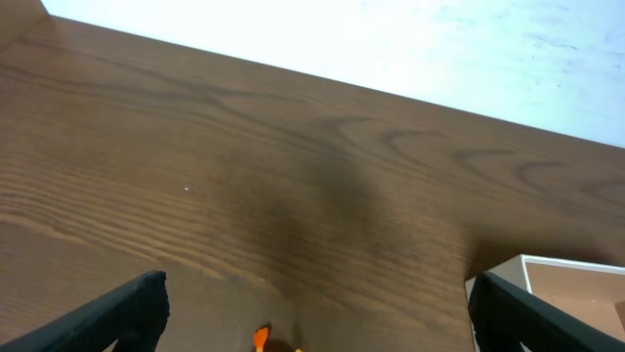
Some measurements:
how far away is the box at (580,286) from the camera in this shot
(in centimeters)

33.3

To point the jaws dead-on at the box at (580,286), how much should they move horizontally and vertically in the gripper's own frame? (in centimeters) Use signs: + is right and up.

[28.2, -18.0]

